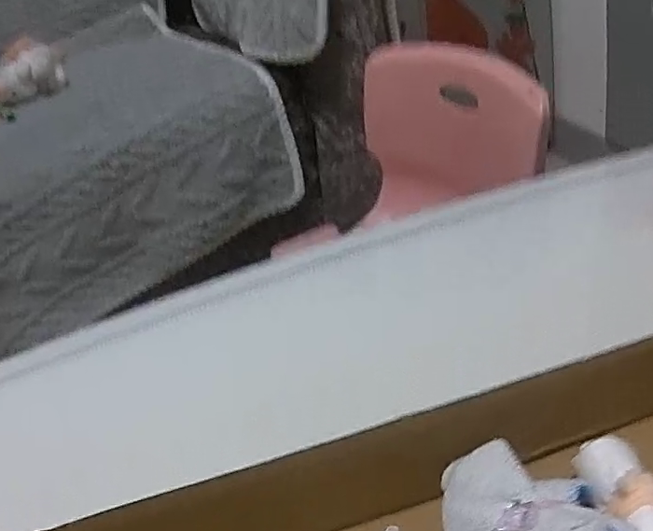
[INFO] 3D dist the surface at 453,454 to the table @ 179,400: 14.5 cm
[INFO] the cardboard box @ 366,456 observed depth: 23.6 cm
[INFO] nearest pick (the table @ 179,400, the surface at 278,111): the table @ 179,400
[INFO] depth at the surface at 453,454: 24.9 cm
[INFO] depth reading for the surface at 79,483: 29.4 cm
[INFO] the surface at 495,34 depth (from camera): 139.2 cm
